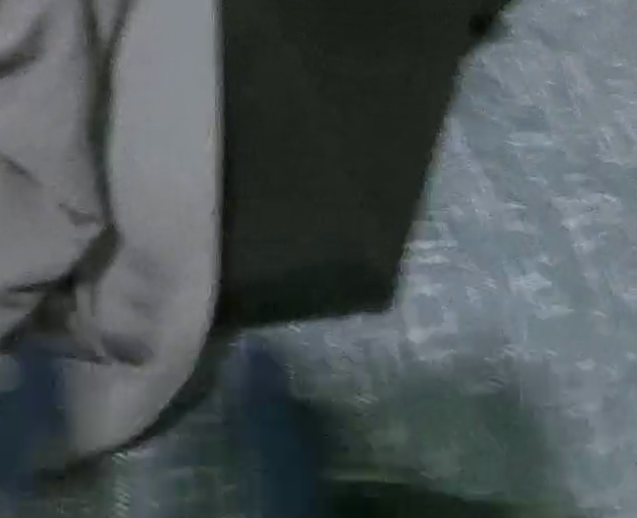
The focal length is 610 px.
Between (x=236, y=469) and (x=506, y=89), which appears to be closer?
(x=236, y=469)

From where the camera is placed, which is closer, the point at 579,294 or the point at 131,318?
the point at 131,318

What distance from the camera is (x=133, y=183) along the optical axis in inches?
4.70

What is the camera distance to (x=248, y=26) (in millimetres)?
158

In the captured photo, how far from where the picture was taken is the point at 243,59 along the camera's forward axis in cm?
15.5

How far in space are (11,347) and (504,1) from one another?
0.202m

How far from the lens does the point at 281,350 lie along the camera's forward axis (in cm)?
14.1

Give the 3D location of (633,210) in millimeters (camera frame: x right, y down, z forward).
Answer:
(108, -13, 185)

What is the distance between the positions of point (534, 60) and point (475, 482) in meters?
0.162

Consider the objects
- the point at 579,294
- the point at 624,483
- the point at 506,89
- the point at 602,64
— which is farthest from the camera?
the point at 602,64

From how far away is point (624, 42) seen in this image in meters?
0.241

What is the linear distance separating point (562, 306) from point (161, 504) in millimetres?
114

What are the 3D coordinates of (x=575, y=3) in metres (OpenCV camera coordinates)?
(0.129, -0.112, 0.252)

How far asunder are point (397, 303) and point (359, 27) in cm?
8.1

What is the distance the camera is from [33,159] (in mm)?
110

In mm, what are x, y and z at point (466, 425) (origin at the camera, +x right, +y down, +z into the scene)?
(36, 39, 137)

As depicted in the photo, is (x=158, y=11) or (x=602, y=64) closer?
(x=158, y=11)

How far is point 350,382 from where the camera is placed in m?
0.139

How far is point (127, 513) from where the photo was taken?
0.373 feet

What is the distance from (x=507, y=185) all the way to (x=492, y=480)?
89 mm

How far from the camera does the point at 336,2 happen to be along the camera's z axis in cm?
17.3

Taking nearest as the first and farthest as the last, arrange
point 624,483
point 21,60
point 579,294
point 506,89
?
point 21,60 < point 624,483 < point 579,294 < point 506,89

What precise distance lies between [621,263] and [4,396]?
0.559ft
